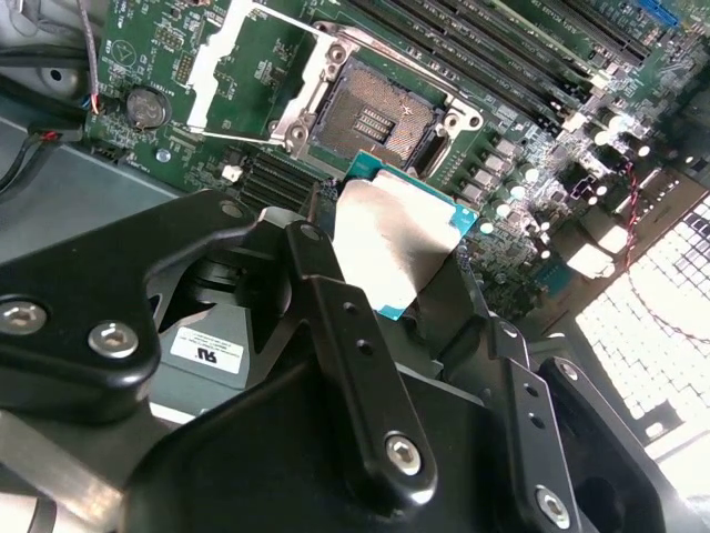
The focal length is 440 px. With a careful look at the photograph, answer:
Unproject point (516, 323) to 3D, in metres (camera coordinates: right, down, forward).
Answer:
(0.115, 0.042, 0.309)

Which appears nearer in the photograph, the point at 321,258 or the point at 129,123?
the point at 321,258

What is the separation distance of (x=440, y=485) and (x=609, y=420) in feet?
0.180

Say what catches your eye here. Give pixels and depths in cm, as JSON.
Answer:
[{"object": "chip", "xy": [394, 250], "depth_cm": 15.1}]

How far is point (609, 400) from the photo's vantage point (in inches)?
9.01

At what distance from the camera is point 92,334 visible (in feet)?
0.198

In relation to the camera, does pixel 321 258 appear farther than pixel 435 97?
No

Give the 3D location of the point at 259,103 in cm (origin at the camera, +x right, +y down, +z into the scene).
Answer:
(-5.2, -8.7, 23.8)

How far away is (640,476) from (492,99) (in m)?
0.197

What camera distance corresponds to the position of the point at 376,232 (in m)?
0.146

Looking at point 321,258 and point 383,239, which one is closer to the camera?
point 321,258

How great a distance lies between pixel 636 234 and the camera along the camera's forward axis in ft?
0.834

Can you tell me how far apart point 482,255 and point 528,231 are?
0.033 m

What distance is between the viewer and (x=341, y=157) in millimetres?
252

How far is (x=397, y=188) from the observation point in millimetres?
139

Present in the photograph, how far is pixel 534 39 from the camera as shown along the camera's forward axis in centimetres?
21.4

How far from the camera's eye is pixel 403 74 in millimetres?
228

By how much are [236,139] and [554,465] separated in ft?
0.718
